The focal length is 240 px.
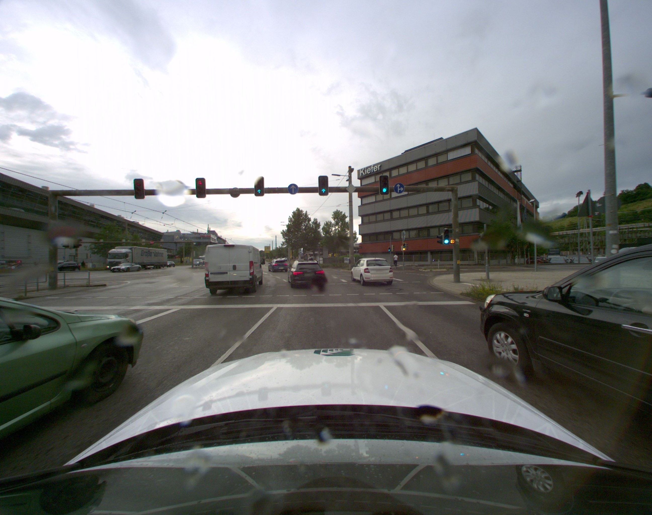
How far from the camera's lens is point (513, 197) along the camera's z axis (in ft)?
179

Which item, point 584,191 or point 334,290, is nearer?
point 334,290

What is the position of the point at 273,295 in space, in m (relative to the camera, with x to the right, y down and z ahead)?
(-2.35, 1.62, 10.08)

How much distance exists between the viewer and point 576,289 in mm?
2195

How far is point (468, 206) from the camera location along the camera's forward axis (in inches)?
1467

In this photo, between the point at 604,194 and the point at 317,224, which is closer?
the point at 604,194

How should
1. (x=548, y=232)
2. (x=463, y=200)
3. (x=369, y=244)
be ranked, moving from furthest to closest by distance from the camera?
1. (x=369, y=244)
2. (x=463, y=200)
3. (x=548, y=232)

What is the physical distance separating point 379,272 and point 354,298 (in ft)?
12.2

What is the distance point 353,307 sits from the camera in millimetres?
7430

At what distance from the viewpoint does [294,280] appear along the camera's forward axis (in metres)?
11.9

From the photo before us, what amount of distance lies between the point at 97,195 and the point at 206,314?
39.7ft

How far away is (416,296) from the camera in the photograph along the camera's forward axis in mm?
9157

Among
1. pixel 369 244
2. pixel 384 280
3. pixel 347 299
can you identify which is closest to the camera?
pixel 347 299

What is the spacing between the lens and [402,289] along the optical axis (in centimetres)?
1096

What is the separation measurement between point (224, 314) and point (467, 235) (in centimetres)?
3867

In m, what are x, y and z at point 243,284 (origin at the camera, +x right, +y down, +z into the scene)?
(-3.67, 1.18, 10.33)

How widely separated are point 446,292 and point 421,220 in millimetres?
35078

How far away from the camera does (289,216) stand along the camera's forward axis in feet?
151

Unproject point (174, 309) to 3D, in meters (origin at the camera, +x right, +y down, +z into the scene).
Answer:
(-4.90, 1.65, 7.67)

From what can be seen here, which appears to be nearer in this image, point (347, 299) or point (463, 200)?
point (347, 299)

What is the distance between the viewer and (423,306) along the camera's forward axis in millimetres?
7340

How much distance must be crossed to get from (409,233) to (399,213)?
4529 mm

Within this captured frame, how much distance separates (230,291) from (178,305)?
2219 mm
